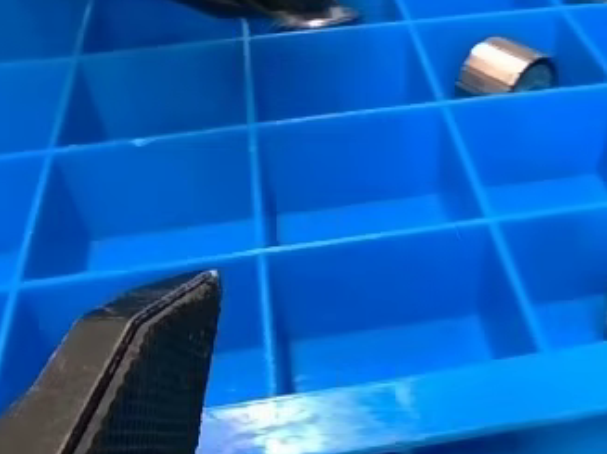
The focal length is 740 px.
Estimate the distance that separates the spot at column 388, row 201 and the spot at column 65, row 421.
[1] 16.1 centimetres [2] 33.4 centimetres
[1]
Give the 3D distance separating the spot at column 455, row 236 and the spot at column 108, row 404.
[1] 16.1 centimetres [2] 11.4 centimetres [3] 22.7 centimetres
[2]
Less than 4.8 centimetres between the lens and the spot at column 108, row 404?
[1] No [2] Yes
[1]
